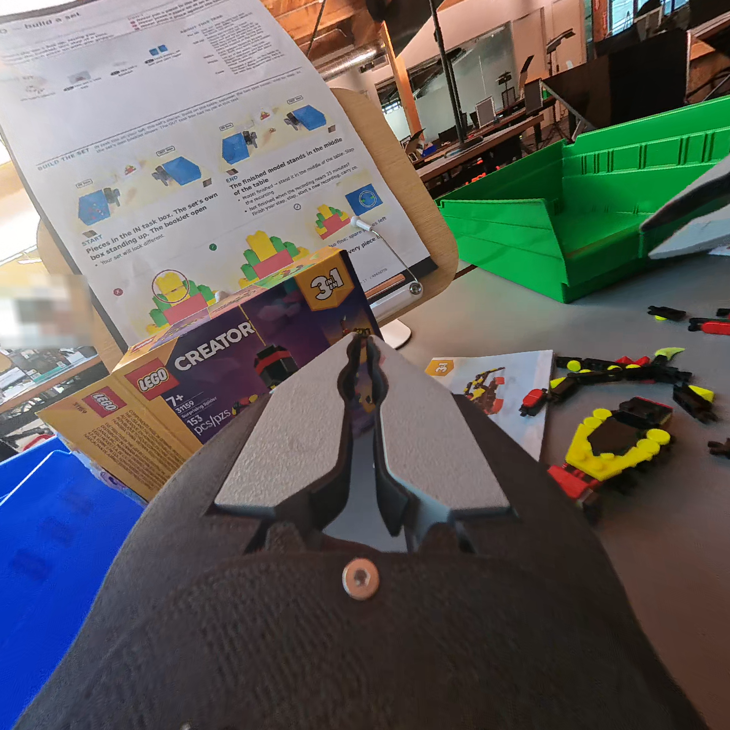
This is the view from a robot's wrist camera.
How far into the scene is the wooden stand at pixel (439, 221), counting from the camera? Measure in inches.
12.5
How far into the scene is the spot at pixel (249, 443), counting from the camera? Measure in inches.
3.1
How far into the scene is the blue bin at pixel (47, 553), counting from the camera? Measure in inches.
7.6
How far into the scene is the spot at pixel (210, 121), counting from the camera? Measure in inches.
11.5
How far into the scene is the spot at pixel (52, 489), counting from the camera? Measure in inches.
8.2
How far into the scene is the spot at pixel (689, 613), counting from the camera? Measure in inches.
4.4
